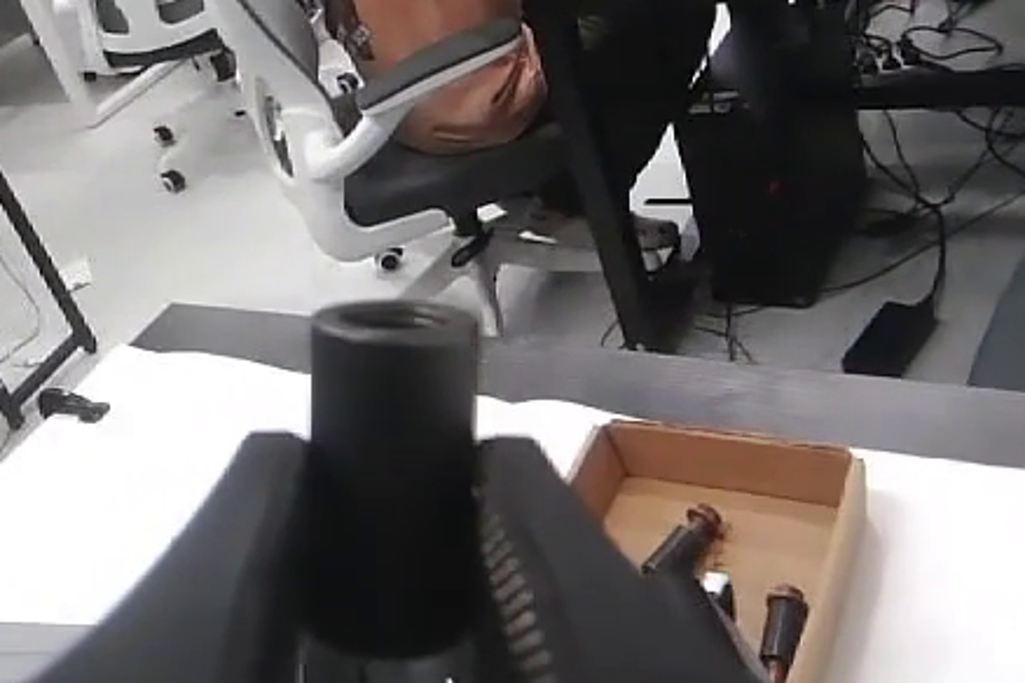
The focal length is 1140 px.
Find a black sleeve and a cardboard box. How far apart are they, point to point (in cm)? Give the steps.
Black sleeve: at (391, 440), depth ~ 11.3 cm
Cardboard box: at (817, 499), depth ~ 64.4 cm
Difference in the image plane ~ 27.5 cm
Depth difference = 64.4 - 11.3 = 53.1 cm
Total distance = sqrt(difference in the image plane**2 + depth difference**2) = sqrt(27.5**2 + 53.1**2) = 59.8 cm
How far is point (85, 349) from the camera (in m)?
2.553
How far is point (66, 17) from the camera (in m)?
3.343
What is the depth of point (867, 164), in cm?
215.3
